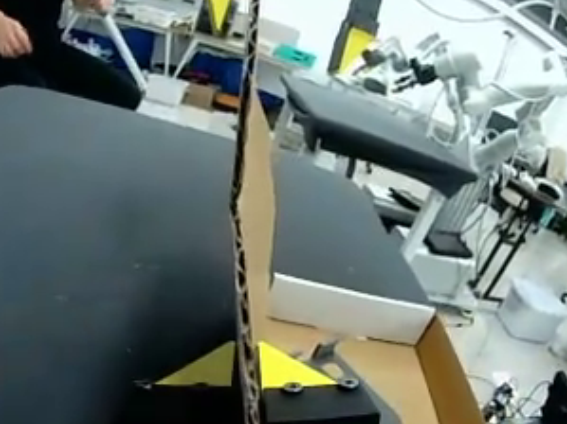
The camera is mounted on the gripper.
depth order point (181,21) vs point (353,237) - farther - Point (181,21).
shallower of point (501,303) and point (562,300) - Point (501,303).
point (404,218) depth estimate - 6.8 ft.
